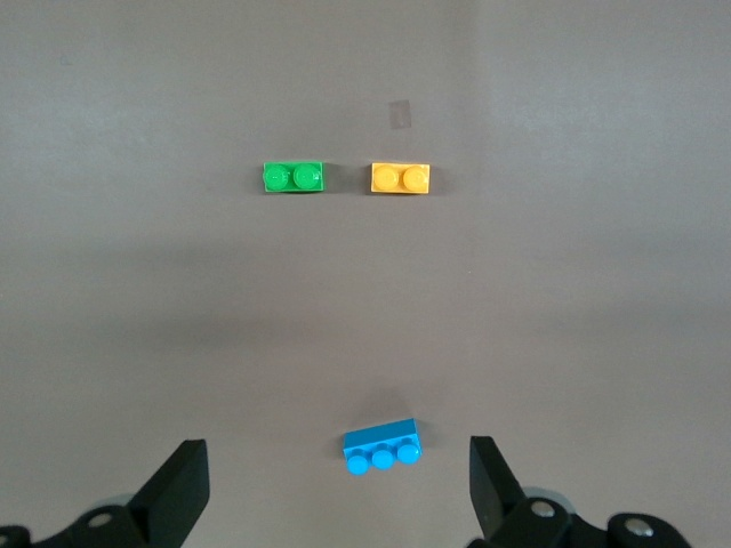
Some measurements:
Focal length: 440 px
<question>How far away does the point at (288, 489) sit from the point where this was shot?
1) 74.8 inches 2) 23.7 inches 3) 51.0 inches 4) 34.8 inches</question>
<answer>2)</answer>
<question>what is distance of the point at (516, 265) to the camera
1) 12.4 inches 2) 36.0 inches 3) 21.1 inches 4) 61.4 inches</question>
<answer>3)</answer>
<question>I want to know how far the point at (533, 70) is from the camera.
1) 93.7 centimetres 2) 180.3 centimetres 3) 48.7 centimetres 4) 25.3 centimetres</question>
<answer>3)</answer>
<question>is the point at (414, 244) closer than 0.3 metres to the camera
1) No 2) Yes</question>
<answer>1)</answer>
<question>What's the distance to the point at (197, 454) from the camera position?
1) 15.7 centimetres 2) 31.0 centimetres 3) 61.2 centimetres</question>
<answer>1)</answer>
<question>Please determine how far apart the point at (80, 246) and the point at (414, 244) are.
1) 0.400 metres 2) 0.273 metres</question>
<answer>1)</answer>
